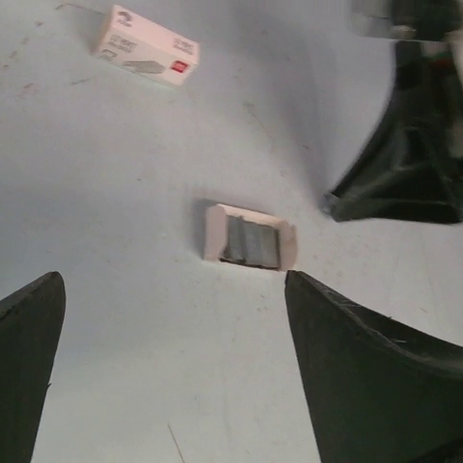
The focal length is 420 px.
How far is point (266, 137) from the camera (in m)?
0.294
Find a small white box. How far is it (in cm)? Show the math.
Position in the image: (149, 50)
Endpoints: (102, 28), (193, 71)
Size in pixels = √((193 - 102)² + (71 - 28)²) = 101 px
True size ≈ 5.6 cm
Depth = focal length × true size / size in pixels = 420 × 5.6 / 101 = 23.3 cm
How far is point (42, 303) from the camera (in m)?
0.127
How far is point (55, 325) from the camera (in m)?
0.139
